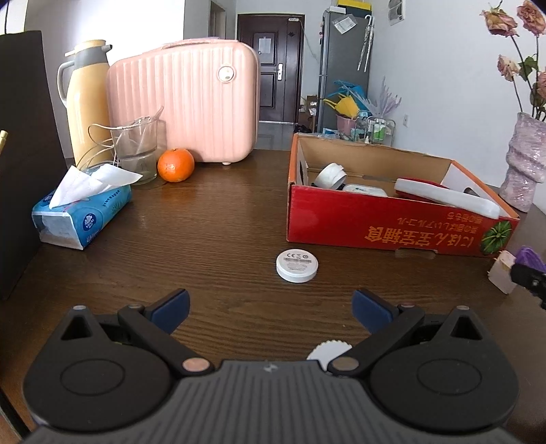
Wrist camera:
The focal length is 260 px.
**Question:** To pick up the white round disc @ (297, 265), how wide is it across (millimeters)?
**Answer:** My estimate is 41 millimeters.

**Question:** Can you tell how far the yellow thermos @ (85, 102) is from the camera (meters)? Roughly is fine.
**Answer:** Estimated at 0.39 meters.

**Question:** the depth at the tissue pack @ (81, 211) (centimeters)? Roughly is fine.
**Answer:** Approximately 24 centimeters.

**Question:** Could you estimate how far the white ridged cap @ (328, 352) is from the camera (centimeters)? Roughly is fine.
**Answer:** 16 centimeters from the camera.

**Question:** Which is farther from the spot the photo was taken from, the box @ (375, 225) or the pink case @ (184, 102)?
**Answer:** the pink case

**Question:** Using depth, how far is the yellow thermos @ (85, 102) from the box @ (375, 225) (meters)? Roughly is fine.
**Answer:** roughly 0.59 meters

